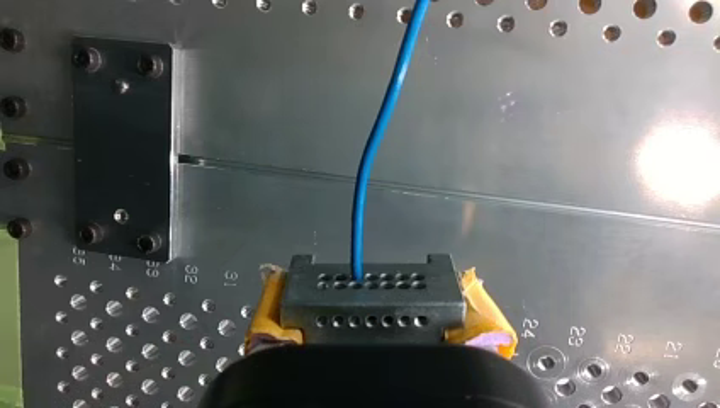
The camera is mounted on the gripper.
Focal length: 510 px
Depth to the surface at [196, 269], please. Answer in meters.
0.248 meters

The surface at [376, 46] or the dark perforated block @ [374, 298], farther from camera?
the surface at [376, 46]

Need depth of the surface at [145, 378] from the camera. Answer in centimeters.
26.5 centimeters

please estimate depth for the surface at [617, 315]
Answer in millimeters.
220 millimeters

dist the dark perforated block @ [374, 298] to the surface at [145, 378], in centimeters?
20.2 centimeters

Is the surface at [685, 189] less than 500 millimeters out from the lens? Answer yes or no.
yes

